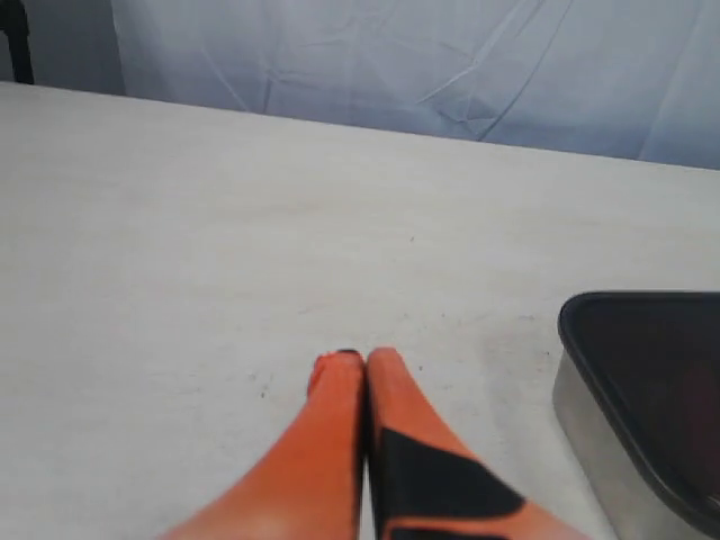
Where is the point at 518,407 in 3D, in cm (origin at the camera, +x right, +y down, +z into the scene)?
(9.9, 10.1, 34.5)

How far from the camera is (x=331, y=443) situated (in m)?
0.080

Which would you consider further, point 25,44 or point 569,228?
point 25,44

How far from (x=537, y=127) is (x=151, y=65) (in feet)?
1.667

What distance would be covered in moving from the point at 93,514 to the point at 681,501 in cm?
25.8

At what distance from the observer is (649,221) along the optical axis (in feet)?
1.861

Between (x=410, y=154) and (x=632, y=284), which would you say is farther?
(x=410, y=154)

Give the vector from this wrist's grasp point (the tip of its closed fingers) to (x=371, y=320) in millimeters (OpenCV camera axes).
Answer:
(8, 22, 275)

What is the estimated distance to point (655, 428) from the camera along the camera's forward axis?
0.264 meters

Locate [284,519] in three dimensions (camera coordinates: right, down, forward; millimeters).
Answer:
(-8, 30, 61)

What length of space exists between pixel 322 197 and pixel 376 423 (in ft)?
1.455

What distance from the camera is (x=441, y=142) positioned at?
665mm

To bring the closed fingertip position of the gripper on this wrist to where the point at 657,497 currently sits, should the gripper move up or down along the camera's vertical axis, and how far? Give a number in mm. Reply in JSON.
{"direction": "down", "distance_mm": 79}

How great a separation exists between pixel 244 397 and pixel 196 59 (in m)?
0.522

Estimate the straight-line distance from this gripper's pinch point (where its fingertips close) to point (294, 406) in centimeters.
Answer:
21.8

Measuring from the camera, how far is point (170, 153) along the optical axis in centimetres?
55.9

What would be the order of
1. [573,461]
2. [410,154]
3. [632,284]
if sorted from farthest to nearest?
1. [410,154]
2. [632,284]
3. [573,461]

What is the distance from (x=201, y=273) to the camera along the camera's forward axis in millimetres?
413

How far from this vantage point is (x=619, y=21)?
658 mm

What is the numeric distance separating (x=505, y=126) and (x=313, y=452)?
712 millimetres

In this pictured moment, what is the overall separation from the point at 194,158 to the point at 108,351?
0.263 metres

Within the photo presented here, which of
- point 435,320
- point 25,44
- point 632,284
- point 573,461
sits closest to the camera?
point 573,461

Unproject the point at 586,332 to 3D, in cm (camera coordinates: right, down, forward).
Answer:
(13.0, 5.0, 31.6)

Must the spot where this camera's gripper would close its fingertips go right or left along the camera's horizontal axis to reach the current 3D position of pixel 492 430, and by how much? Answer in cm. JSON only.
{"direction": "right", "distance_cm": 7.7}

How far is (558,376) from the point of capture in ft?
1.133

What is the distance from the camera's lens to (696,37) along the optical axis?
66.6 centimetres

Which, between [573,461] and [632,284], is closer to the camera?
[573,461]
